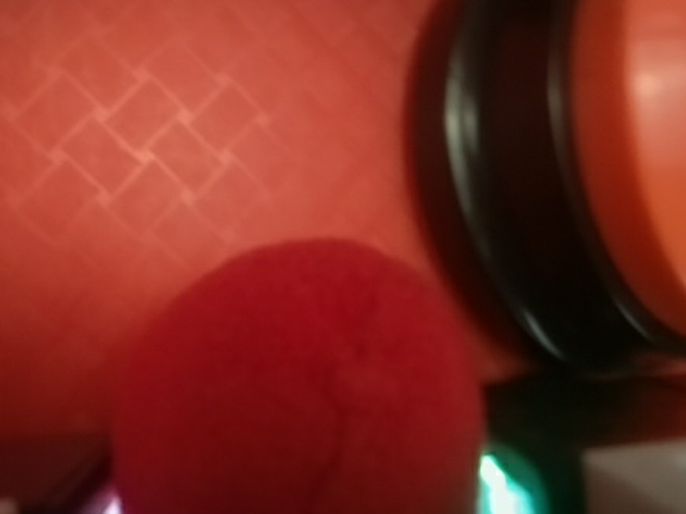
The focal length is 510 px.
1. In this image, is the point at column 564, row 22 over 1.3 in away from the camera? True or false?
true
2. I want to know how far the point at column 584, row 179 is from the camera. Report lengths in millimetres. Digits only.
67
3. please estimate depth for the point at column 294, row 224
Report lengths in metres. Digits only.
0.077
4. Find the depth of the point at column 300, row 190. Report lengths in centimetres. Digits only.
7.7
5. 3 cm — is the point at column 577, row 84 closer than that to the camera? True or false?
false
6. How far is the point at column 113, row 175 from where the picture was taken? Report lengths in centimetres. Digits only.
6.7
